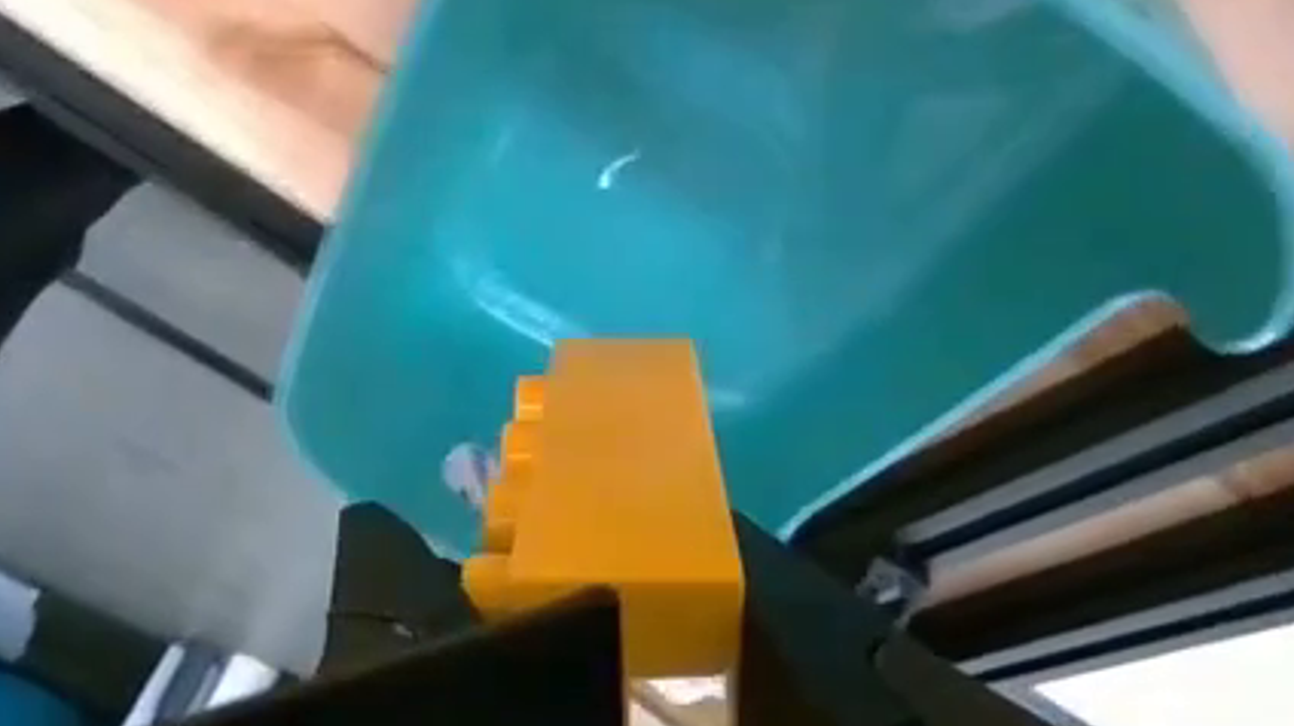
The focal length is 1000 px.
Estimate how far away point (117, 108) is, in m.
0.221
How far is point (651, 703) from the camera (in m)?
0.089
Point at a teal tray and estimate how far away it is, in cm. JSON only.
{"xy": [837, 132], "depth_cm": 17.2}
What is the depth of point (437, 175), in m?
0.193
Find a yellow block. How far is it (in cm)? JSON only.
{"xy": [608, 513], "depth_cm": 9.7}
